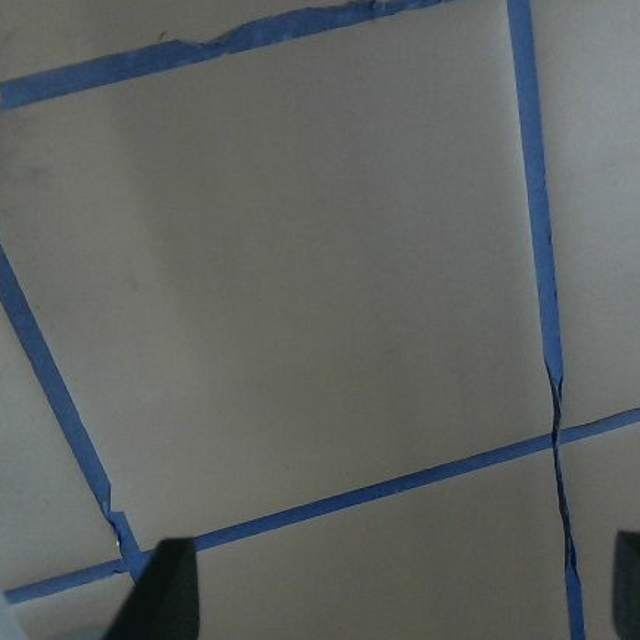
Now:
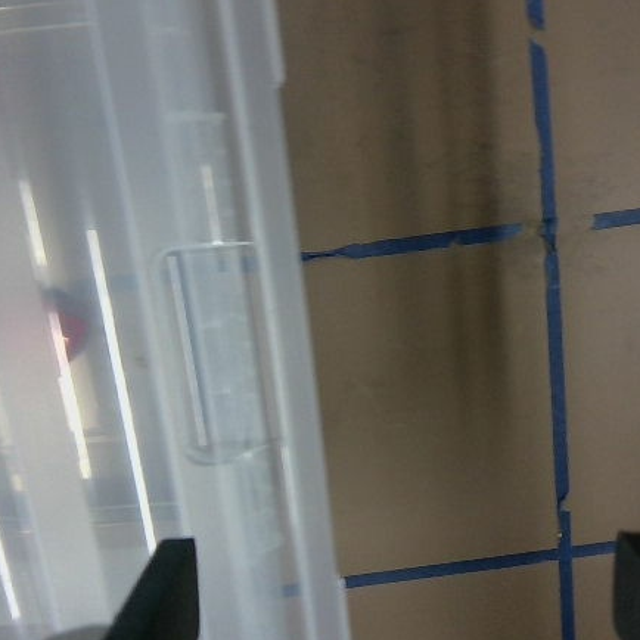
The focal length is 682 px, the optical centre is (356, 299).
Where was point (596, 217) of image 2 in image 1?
[2, 88]
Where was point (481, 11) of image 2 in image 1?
out of view
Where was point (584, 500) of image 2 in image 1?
[138, 495]
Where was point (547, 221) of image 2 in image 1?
out of view
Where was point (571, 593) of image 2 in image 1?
hidden
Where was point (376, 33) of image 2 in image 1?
out of view
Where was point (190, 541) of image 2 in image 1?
on the gripper
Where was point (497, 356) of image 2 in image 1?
out of view
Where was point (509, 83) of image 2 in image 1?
out of view
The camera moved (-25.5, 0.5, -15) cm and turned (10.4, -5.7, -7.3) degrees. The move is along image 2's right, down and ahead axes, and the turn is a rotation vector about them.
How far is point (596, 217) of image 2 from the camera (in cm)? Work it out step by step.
Match in image 1: (2, 88)
Lens distortion: small
Corrected for the turn = (2, 88) rotated by (-10.4, 5.7, 7.3) degrees = (116, 188)
Shift in x = 116 − 596 = -480 px
Pixels from centre = 116 − 356 = -240 px
Depth = (focal length × move right − pixels from centre × move ahead) ÷ shift = (682 × (-25.5) − (-240) × (-15)) ÷ (-480) = (-17391 − 3600) ÷ (-480) = -20991 ÷ (-480) = 43.7 cm
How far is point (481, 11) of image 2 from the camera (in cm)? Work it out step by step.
Match in image 1: out of view, so can't triangulate
Depth ≈ 40.3 cm
